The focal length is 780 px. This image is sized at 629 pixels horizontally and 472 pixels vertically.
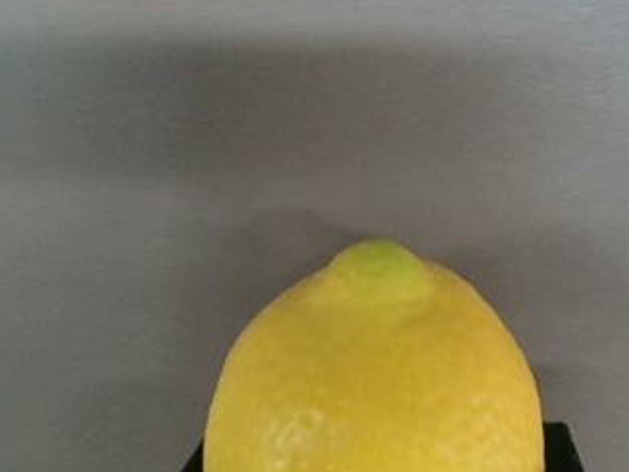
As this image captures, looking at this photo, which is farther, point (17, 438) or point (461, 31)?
point (17, 438)

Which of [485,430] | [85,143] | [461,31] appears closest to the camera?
[485,430]

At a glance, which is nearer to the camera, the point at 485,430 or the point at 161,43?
the point at 485,430

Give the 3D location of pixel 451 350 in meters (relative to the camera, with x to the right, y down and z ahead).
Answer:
(0.021, 0.018, 0.121)

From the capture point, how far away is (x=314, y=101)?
16.9cm

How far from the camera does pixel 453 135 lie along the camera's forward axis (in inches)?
6.49

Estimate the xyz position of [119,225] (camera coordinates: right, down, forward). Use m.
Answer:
(-0.043, -0.003, 0.183)

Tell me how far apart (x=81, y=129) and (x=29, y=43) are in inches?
0.84

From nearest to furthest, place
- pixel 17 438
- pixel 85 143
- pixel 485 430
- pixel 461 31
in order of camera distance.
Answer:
pixel 485 430
pixel 461 31
pixel 85 143
pixel 17 438

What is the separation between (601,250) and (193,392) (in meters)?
0.099

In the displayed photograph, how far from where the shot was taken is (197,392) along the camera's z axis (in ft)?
0.623

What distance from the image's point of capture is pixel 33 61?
0.581 feet

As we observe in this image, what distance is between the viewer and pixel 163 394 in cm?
19.1

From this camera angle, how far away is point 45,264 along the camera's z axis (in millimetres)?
188

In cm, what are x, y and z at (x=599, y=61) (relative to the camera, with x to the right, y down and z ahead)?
(6.0, -3.7, 15.6)

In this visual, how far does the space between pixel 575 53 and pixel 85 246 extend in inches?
4.60

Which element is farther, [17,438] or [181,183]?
[17,438]

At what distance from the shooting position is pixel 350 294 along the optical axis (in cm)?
12.7

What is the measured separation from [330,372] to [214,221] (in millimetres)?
70

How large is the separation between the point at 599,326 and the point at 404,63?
7.3 cm

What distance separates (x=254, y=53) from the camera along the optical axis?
16.8 centimetres

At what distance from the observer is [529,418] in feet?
0.405
